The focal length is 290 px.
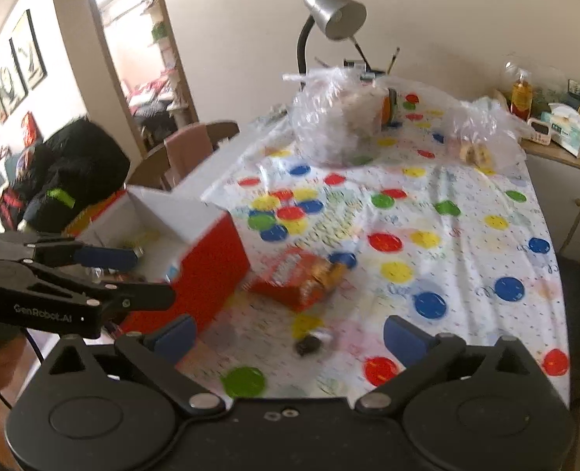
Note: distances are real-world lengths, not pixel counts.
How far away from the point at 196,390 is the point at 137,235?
55.5 cm

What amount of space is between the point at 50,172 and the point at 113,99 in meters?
0.729

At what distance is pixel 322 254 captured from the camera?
0.424 meters

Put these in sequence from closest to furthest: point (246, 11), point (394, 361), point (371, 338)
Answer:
point (394, 361) < point (371, 338) < point (246, 11)

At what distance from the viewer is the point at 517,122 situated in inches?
16.27

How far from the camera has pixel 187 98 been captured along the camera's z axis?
2.666 meters

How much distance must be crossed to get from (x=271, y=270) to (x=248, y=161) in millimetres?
363

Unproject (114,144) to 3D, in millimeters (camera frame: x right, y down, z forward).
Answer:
(-1264, -672, 1755)

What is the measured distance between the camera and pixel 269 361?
314 mm

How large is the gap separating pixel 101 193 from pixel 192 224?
1.670 meters

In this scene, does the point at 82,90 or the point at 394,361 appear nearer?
the point at 394,361

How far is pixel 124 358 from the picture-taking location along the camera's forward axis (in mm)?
69

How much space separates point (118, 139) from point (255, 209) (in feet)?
6.413

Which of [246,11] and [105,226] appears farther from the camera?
[246,11]

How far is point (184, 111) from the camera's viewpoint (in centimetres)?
287.2

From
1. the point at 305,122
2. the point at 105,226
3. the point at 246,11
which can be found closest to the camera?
the point at 105,226

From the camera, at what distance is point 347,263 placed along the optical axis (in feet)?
1.317

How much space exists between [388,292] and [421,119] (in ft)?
1.903

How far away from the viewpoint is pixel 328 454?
0.040m

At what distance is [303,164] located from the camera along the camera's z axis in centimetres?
62.4

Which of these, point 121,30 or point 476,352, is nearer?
point 476,352

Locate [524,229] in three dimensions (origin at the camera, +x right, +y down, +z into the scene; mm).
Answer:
(405, -16, 381)

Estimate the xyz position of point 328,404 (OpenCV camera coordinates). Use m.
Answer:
(0.008, 0.037, 0.055)
